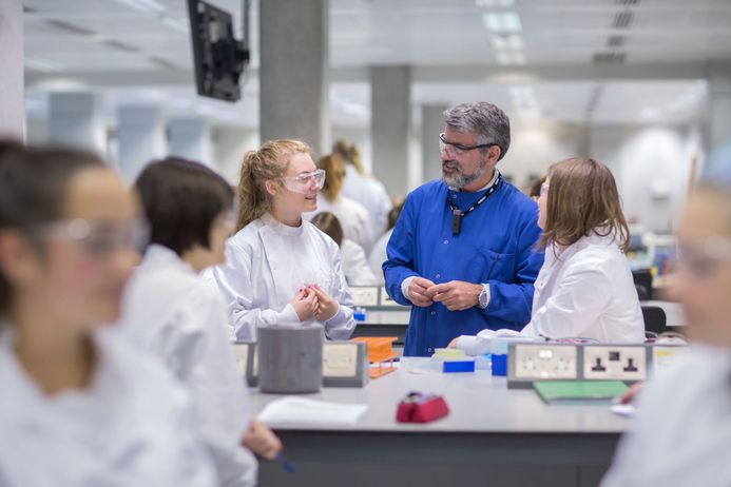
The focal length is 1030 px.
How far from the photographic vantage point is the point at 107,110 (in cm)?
2366

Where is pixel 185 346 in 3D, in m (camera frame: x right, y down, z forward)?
(-0.37, 0.21, 2.08)

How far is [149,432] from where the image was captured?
158cm

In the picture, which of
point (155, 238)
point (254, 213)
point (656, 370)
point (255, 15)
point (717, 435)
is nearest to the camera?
point (717, 435)

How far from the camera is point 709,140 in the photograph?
16.4 metres

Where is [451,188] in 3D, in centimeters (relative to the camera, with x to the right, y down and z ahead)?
(35, -22, 410)

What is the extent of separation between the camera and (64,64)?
17.0 m

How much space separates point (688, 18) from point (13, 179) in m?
12.3

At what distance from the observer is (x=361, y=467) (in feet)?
10.7

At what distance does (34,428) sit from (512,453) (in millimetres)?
1368

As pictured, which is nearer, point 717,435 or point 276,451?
point 717,435

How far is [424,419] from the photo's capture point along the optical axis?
2.58 metres

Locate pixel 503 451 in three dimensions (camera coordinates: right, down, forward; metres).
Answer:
(0.34, 0.52, 2.55)

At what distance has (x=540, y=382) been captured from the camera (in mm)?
3010

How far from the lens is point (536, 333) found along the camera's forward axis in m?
3.45

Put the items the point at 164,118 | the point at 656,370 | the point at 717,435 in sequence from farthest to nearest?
the point at 164,118
the point at 656,370
the point at 717,435

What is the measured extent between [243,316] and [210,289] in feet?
4.62

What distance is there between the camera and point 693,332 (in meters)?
1.58

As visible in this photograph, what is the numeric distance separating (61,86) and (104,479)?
56.5 ft

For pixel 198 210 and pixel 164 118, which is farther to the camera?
pixel 164 118

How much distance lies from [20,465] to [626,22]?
40.9 ft

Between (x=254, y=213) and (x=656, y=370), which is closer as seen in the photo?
(x=656, y=370)

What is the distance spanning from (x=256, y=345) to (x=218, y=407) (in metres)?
0.98
